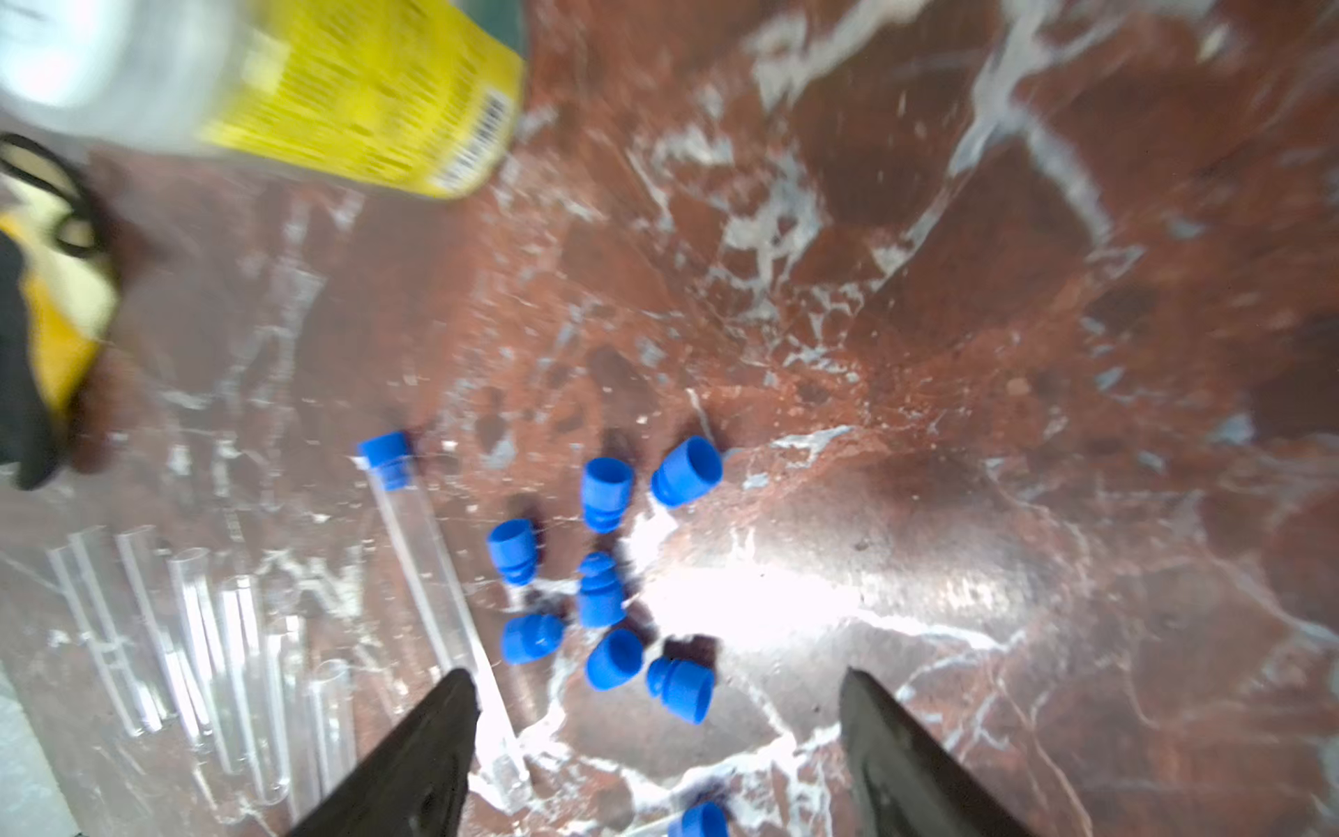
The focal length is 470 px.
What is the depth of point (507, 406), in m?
0.171
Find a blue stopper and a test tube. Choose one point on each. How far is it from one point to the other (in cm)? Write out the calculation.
Blue stopper: at (690, 472), depth ≈ 13.4 cm
Test tube: at (188, 568), depth ≈ 29.2 cm
Difference in the image plane ≈ 30.8 cm
Depth difference = 29.2 - 13.4 = 15.8 cm
Total distance = √(difference in the image plane² + depth difference²) = √(30.8² + 15.8²) = 34.6 cm
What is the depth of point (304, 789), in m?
0.296
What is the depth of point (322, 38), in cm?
9.4
